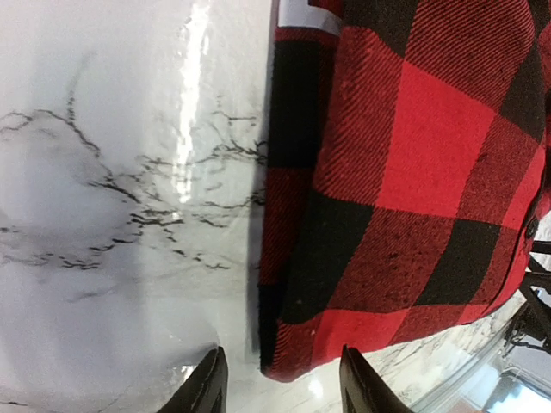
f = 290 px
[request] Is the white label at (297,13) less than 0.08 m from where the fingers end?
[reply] Nope
